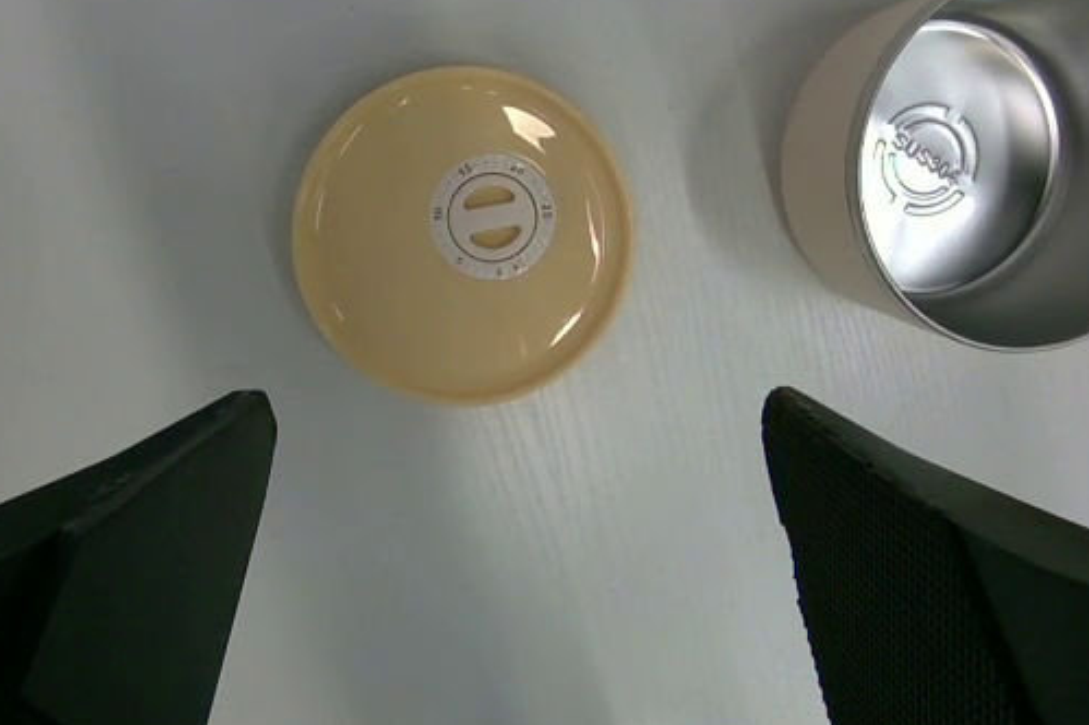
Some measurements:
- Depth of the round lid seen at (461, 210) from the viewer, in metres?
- 0.286 metres.
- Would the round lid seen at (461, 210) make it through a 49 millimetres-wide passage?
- No.
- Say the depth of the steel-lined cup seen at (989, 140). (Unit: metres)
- 0.308 metres.
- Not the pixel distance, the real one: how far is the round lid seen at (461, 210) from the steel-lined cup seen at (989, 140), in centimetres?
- 19.4 centimetres.
